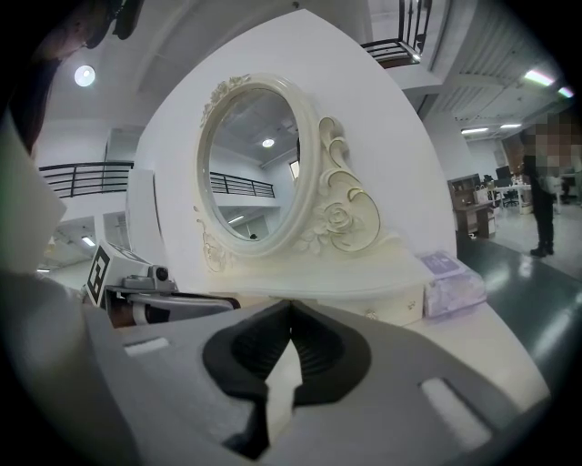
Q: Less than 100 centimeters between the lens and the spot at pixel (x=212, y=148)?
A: Yes.
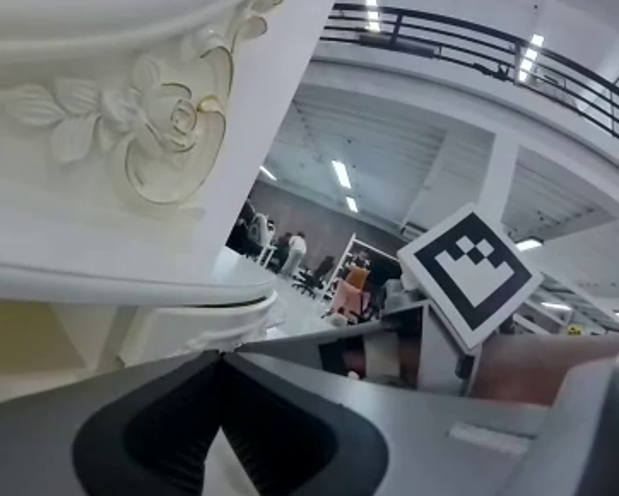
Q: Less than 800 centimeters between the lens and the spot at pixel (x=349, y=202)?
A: Yes.
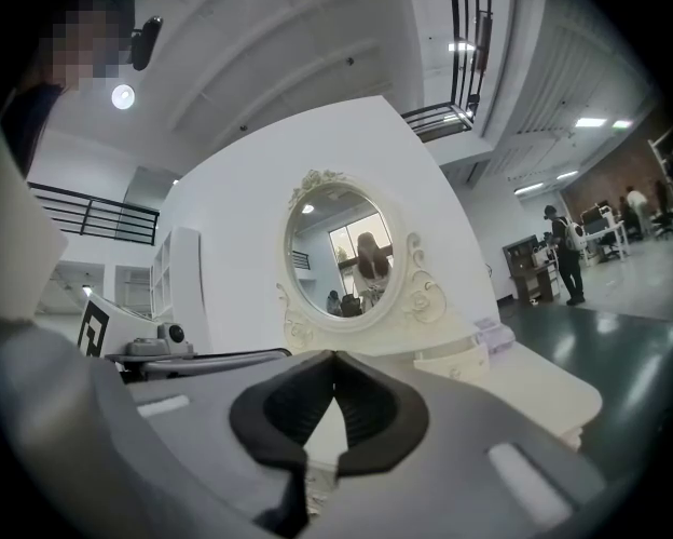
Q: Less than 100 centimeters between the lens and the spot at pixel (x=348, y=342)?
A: Yes.
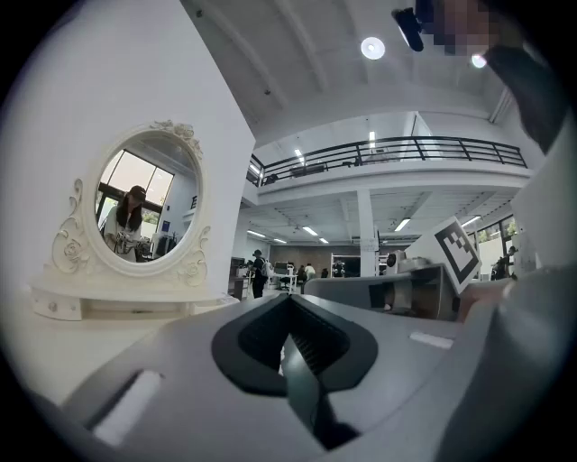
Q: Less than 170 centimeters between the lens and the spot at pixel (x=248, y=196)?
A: No.
